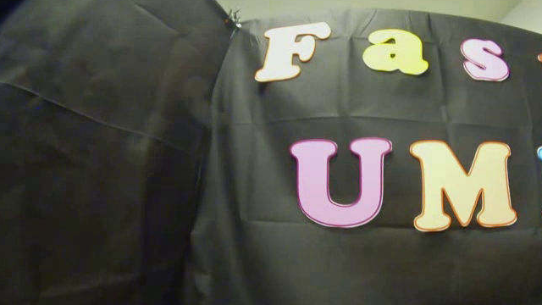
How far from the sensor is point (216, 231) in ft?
2.78

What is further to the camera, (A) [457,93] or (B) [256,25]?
(B) [256,25]

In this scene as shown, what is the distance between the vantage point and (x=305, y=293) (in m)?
0.69

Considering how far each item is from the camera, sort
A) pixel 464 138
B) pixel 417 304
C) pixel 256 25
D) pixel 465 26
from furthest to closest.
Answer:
pixel 256 25
pixel 465 26
pixel 464 138
pixel 417 304

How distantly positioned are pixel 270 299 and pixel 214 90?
88.3cm

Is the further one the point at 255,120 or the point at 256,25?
the point at 256,25

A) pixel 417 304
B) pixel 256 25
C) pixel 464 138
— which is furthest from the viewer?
pixel 256 25

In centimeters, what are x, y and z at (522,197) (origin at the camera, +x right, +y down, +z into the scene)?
(71.6, 11.2, 51.0)

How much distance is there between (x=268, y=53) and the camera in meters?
1.04

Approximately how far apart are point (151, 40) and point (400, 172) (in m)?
0.84

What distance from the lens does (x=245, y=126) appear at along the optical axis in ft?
3.13

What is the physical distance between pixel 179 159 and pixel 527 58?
1.29m

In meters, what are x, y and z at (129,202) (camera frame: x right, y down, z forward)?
(-0.357, 0.118, 0.592)

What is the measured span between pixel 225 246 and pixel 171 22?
854 millimetres

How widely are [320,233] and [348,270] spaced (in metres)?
0.15

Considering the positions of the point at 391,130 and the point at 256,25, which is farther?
the point at 256,25

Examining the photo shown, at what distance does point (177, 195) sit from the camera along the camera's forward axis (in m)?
0.79

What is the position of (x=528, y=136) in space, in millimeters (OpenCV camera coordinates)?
(766, -107, 546)

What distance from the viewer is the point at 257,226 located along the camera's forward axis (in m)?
0.81

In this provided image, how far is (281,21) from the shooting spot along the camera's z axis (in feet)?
3.59

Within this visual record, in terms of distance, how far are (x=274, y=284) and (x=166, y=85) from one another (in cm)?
76.5

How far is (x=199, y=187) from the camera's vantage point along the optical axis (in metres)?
0.90

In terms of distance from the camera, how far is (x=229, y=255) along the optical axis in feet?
2.67
